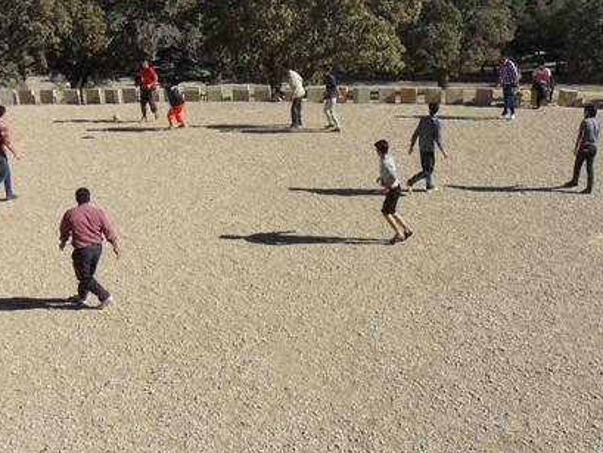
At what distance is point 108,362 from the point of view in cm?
870

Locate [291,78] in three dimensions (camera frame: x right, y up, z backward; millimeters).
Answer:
(-247, 3493, -18262)

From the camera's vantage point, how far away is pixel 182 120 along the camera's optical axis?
65.2 ft

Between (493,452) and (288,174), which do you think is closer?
(493,452)

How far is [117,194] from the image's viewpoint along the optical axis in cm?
1490

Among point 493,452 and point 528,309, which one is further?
point 528,309

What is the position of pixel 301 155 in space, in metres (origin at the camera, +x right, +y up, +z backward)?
(0.00, 1.58, -17.21)

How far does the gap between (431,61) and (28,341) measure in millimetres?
40945

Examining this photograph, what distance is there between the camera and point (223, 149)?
1801 centimetres

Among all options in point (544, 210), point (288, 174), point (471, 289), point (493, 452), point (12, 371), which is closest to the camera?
point (493, 452)

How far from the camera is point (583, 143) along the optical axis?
45.0 ft

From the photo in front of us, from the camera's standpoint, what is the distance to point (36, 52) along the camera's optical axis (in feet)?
110

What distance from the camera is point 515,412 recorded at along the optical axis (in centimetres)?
765

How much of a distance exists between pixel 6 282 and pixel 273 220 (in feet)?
14.5

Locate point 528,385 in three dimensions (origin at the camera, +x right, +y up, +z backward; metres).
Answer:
(2.33, -1.63, -8.07)

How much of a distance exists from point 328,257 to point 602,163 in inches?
302

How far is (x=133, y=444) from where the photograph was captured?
7328mm

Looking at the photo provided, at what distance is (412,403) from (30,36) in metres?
29.6

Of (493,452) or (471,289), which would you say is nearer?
(493,452)

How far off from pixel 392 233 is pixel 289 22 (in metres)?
15.8

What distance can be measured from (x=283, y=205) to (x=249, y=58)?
1685 centimetres

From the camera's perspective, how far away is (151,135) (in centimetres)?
1962

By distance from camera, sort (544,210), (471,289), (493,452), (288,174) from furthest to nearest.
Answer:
1. (288,174)
2. (544,210)
3. (471,289)
4. (493,452)
